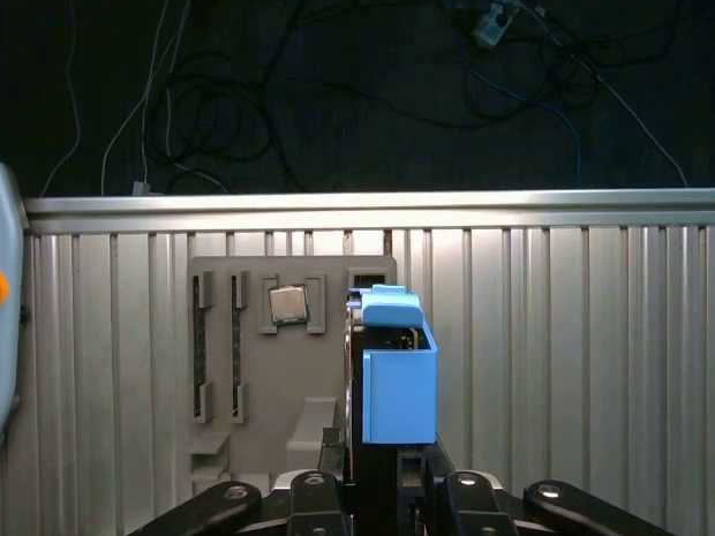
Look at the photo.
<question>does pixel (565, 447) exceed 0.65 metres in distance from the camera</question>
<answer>no</answer>
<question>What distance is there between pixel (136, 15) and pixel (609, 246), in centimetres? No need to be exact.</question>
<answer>141 centimetres</answer>
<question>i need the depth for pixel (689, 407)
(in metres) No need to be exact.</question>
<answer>0.45 metres</answer>
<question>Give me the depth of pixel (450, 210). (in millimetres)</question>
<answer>458 millimetres</answer>
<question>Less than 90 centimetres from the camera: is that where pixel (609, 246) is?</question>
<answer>yes</answer>
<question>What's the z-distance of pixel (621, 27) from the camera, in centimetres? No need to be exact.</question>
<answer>128 centimetres</answer>
